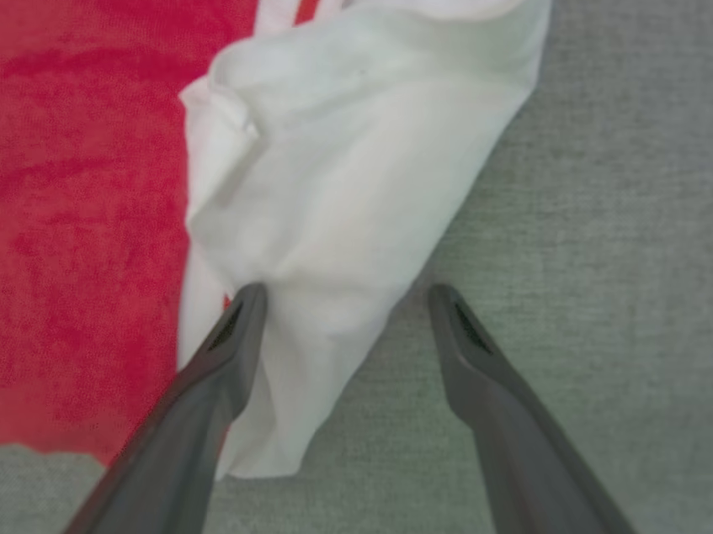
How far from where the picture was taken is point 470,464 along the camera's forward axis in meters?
0.11

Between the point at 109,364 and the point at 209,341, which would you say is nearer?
the point at 209,341

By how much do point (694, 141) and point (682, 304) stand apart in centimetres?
4.1

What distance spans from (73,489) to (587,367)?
0.492 feet

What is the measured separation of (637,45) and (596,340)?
73 mm

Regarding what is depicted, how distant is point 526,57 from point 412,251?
0.166ft

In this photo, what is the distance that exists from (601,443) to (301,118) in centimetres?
11.6

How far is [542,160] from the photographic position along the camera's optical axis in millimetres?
101

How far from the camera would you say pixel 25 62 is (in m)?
0.09

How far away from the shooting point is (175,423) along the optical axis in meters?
0.07

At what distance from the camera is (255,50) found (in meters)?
0.09

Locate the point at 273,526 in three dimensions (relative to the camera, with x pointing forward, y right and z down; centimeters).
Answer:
(11.5, -2.4, 7.5)

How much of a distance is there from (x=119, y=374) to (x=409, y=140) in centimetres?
9.5

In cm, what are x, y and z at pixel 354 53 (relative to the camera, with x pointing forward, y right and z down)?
(9.0, 0.0, -4.7)

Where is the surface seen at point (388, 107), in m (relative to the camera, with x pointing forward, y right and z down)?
(0.095, 0.007, -0.037)

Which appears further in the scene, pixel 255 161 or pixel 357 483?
pixel 357 483

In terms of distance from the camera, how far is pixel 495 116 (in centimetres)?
9.7

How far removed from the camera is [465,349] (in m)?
0.08

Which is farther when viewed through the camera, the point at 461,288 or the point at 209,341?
the point at 461,288

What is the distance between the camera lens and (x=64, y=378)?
0.349 feet

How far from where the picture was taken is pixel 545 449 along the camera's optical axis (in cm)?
6.6
